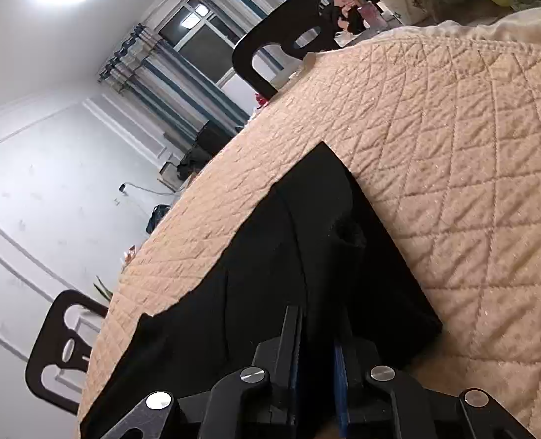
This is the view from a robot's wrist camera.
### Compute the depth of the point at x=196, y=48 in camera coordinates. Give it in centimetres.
around 387.7 cm

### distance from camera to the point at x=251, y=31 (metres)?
around 0.677 m

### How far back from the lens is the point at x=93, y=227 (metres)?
around 2.214 m

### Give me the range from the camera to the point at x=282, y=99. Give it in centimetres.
around 62.4 cm

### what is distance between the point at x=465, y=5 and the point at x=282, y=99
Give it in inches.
around 16.5 in

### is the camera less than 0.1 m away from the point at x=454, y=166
nope

